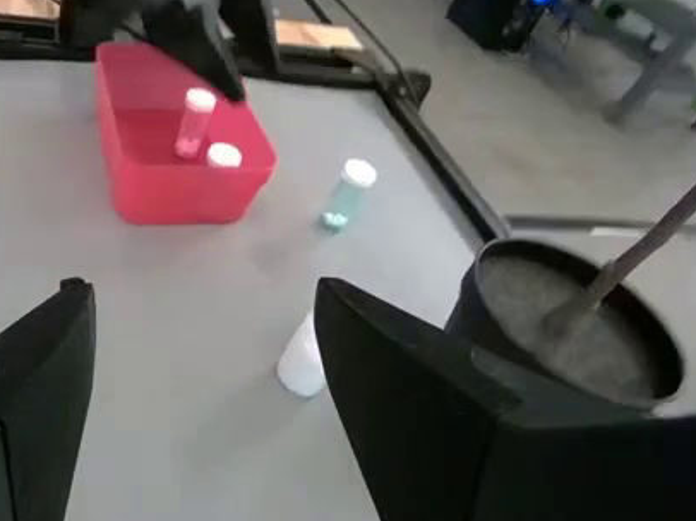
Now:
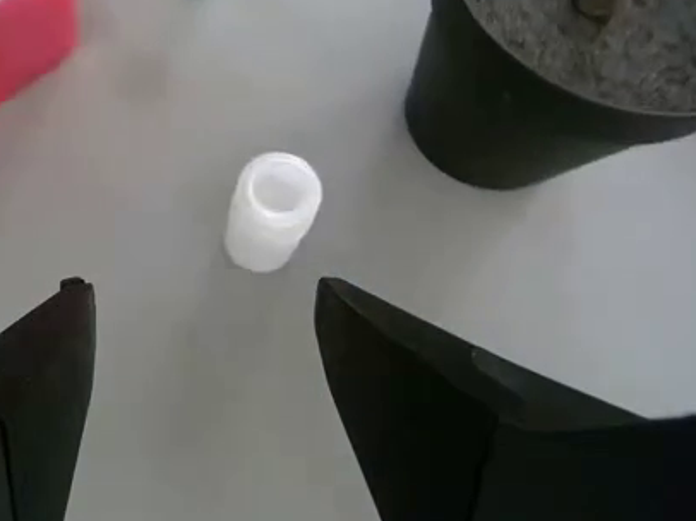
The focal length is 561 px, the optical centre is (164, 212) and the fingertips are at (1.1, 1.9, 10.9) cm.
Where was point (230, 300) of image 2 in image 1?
[268, 401]
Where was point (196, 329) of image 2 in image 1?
[236, 404]
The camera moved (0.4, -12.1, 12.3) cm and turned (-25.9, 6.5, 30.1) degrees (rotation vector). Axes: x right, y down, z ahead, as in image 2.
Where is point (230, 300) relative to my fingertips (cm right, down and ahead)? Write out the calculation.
Same point in image 1: (268, 401)
Lens distortion: small
With the camera's turn undone = (268, 401) rotated by (25.9, -6.5, -30.1) degrees = (216, 93)
Shift in y = 93 - 300 = -207 px
Pixels from centre = 93 - 212 = -119 px
Depth = (focal length * move down - pixels from centre * move ahead) / shift = (561 * (-12.1) - (-119) * 12.3) / (-207) = (-6788.1 - (-1463.7)) / (-207) = -5324.4 / (-207) = 25.7 cm
Right of the camera = (x - centre x) * depth / focal length = (230 - 164) * 25.7 / 561 = 3.0 cm
Down from the camera = (y - centre y) * depth / focal length = (300 - 212) * 25.7 / 561 = 4.0 cm
From the fingertips = (right, down, depth) - fingertips = (3.0, 4.0, 25.7) - (1.1, 1.9, 10.9) = (1.9, 2.1, 14.8) cm
Is that point where the fingertips would close? no
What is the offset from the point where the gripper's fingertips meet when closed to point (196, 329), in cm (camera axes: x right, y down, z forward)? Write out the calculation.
Same point in image 1: (236, 404)
Lens distortion: small
With the camera's turn undone = (236, 404) rotated by (25.9, -6.5, -30.1) degrees = (190, 111)
Shift in y = 111 - 329 = -218 px
Pixels from centre = 111 - 212 = -101 px
Depth = (focal length * move down - pixels from centre * move ahead) / shift = (561 * (-12.1) - (-101) * 12.3) / (-218) = (-6788.1 - (-1242.3)) / (-218) = -5545.8 / (-218) = 25.4 cm
Right of the camera = (x - centre x) * depth / focal length = (196 - 164) * 25.4 / 561 = 1.4 cm
Down from the camera = (y - centre y) * depth / focal length = (329 - 212) * 25.4 / 561 = 5.3 cm
From the fingertips = (right, down, depth) - fingertips = (1.4, 5.3, 25.4) - (1.1, 1.9, 10.9) = (0.3, 3.4, 14.5) cm
Is that point where the fingertips would close? no
